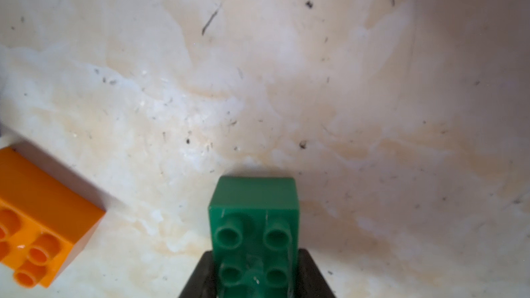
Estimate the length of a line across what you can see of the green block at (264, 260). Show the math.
Physical size ~ 3.0 cm
Edges: (214, 260), (297, 261)
Apparent size = sqrt((297 - 214)**2 + (261 - 260)**2) = 83 px
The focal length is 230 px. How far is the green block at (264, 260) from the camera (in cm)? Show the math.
Distance from the camera = focal length * physical size / apparent size = 230 * 3.0 / 83 = 8.3 cm
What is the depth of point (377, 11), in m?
0.07
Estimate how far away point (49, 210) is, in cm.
9.1
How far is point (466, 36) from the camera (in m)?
0.07
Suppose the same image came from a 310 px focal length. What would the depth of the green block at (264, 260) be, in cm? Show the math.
Distance from the camera = focal length * physical size / apparent size = 310 * 3.0 / 83 = 11.2 cm
